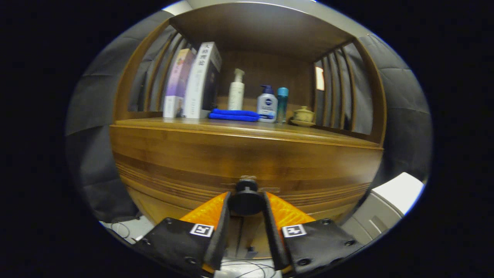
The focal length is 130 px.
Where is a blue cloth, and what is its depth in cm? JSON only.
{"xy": [225, 112], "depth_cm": 31.6}
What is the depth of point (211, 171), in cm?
14.7
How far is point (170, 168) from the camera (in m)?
0.14
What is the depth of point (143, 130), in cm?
13.3
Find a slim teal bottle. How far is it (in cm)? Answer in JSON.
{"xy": [282, 90], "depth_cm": 36.4}
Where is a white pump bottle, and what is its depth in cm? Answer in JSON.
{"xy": [236, 93], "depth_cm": 35.8}
